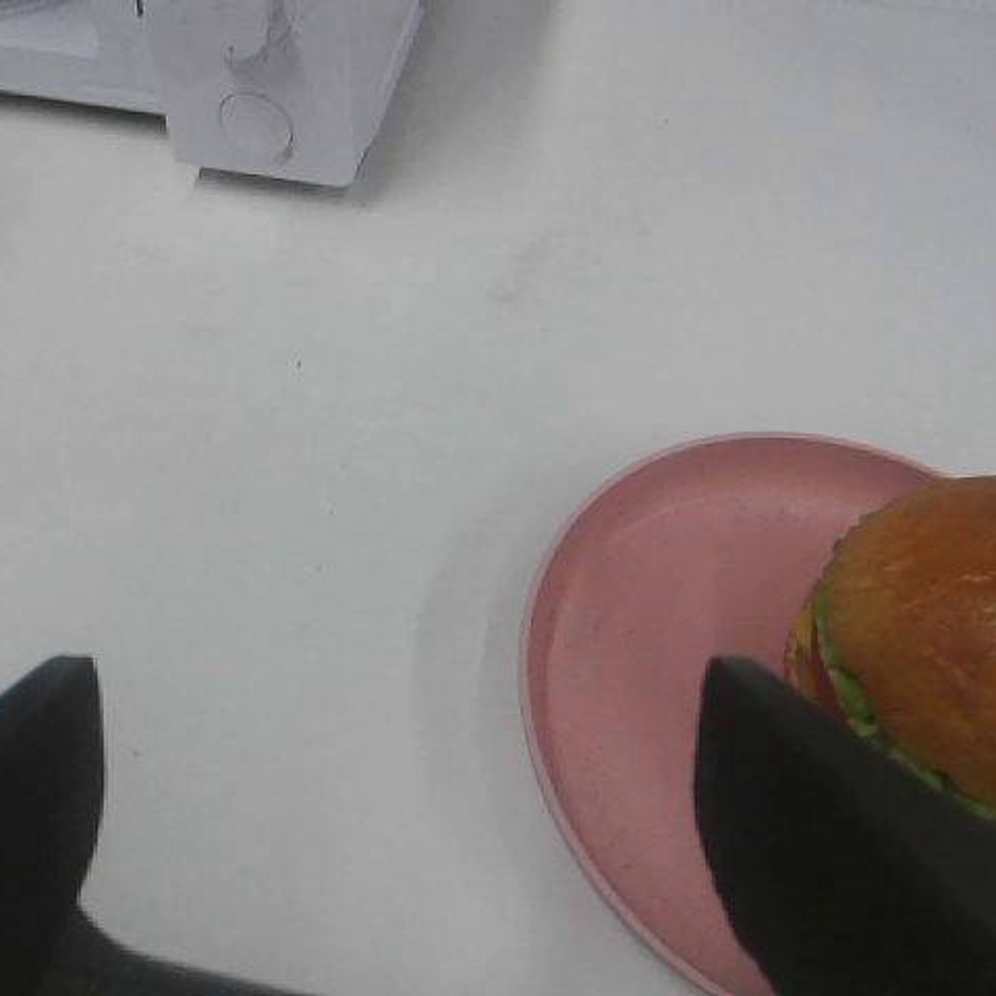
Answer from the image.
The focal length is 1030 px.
Before approaching the round button seen at (x=258, y=125), the arm must first move 6 cm to the left and 4 cm up.
The fingertips would draw level with the round button seen at (x=258, y=125) after a forward move of 41 cm.
